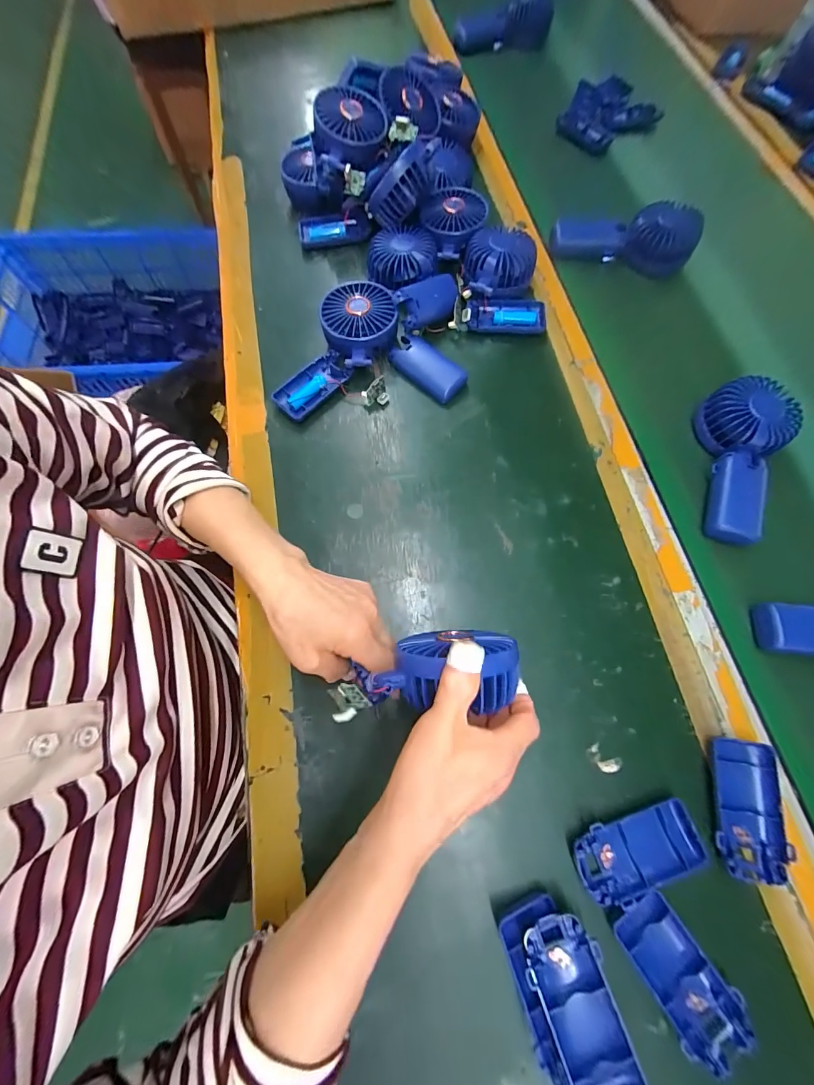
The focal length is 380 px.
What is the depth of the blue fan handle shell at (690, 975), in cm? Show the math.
Edges: (631, 903), (730, 1073)
Real span: about 13.5 cm
Span in pixels = sqrt((730 - 631)^2 + (1073 - 903)^2) = 197 px
Distance = focal length * real span / span in pixels = 380 * 13.5 / 197 = 26.0 cm
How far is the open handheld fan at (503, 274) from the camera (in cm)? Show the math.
Edges: (497, 226), (497, 334)
Real span: about 13.0 cm
Span in pixels = 334 - 226 = 108 px
Distance = focal length * real span / span in pixels = 380 * 13.0 / 108 = 45.7 cm
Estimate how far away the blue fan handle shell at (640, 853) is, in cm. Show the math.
Edges: (580, 877), (692, 822)
Real span: about 9.5 cm
Span in pixels = sqrt((692 - 580)^2 + (877 - 822)^2) = 125 px
Distance = focal length * real span / span in pixels = 380 * 9.5 / 125 = 28.9 cm
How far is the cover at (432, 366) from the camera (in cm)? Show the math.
Edges: (394, 347), (458, 395)
Real span: about 9.2 cm
Span in pixels = sqrt((458 - 394)^2 + (395 - 347)^2) = 80 px
Distance = focal length * real span / span in pixels = 380 * 9.2 / 80 = 43.7 cm
